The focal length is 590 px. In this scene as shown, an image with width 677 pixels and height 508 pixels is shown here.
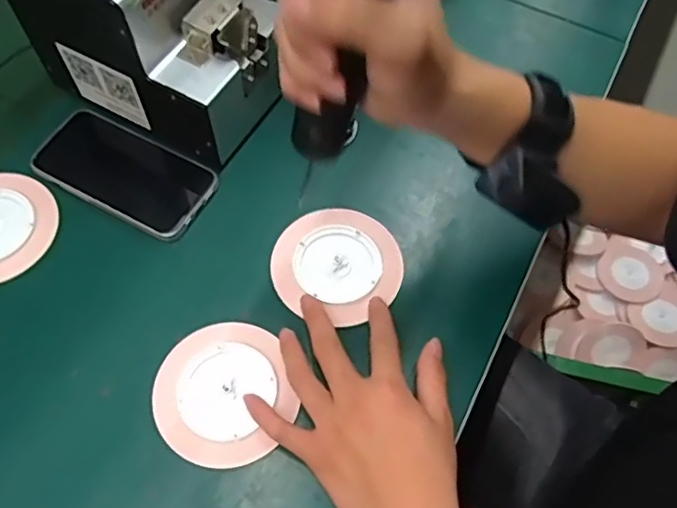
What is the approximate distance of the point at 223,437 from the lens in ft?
1.300

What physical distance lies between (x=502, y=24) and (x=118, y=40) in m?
0.372

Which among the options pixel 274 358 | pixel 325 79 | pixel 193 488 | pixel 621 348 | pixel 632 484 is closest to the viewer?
pixel 325 79

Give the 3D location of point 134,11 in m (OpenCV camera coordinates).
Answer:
(-0.141, -0.167, 0.412)

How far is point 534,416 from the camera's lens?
1.840 ft

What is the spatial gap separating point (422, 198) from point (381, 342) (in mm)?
146

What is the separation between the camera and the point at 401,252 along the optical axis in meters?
0.473

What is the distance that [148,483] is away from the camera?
38.8 centimetres

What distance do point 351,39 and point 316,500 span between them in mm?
287

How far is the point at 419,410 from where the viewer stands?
37.1 cm

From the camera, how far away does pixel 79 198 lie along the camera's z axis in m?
0.486

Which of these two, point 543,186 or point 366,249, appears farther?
point 366,249

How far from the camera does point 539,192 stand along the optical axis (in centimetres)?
33.2

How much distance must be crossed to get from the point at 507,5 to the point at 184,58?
34.7cm

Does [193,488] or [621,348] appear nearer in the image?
[193,488]

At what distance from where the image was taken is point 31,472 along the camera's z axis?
38.8 cm

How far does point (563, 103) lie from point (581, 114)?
0.169ft

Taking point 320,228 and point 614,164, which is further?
point 320,228

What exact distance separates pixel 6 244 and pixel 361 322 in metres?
0.286

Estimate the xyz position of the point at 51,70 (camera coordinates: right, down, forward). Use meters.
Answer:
(-0.249, -0.159, 0.515)

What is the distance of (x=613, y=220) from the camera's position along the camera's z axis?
415 mm

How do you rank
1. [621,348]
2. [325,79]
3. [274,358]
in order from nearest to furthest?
[325,79]
[274,358]
[621,348]

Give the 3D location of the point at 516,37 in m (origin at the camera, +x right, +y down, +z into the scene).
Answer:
(0.178, -0.216, 0.595)
